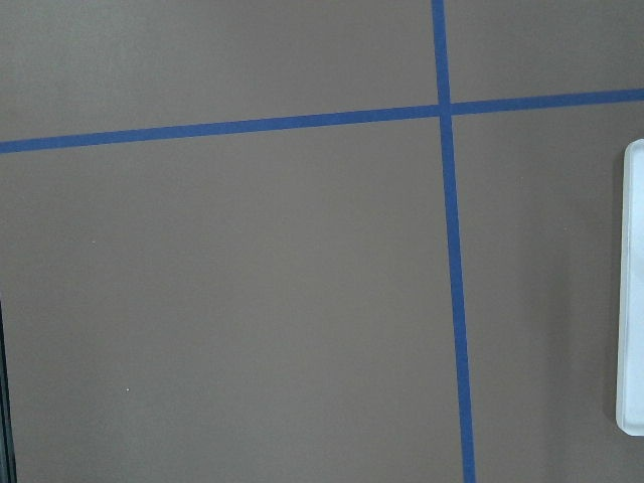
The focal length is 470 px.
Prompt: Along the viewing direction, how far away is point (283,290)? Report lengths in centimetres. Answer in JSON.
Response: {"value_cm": 40.0}

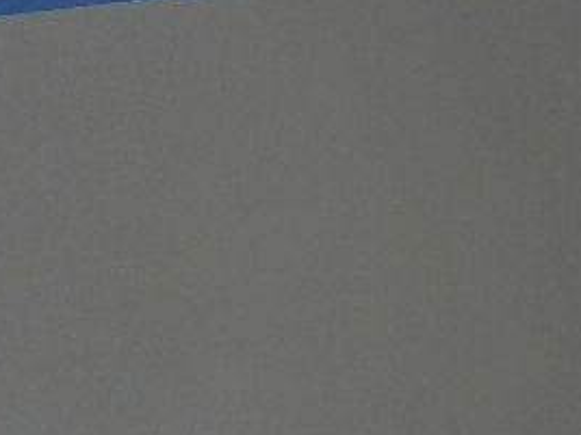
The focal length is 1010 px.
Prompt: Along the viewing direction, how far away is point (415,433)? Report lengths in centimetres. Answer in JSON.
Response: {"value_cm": 39.9}

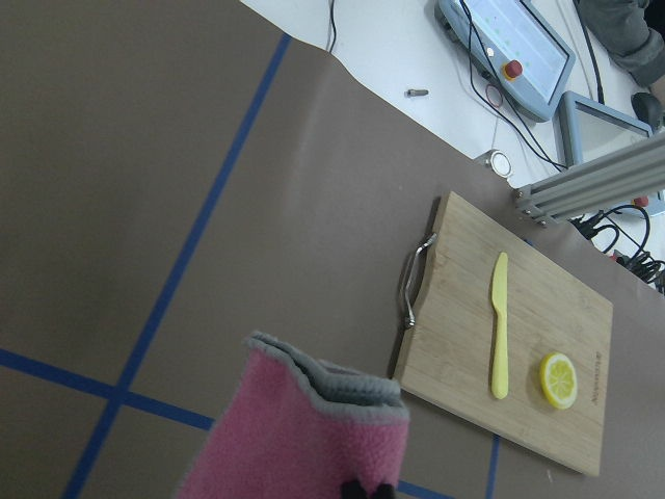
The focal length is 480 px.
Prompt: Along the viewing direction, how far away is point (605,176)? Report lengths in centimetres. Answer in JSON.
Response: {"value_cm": 55.1}

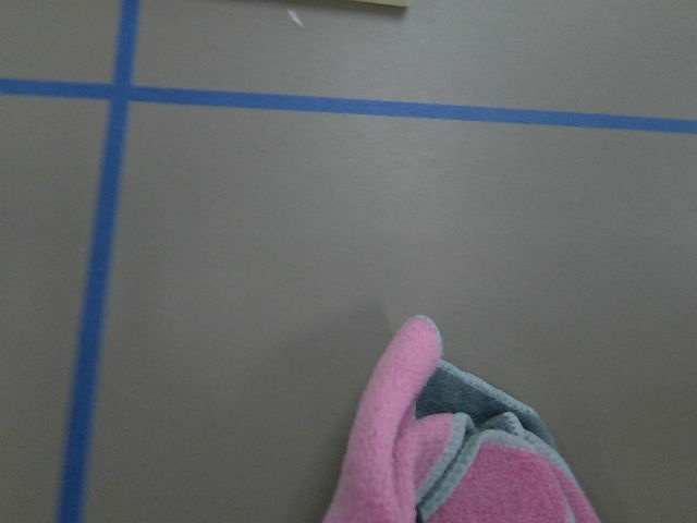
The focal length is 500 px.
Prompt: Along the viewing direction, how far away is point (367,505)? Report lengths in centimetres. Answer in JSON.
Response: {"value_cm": 17.5}

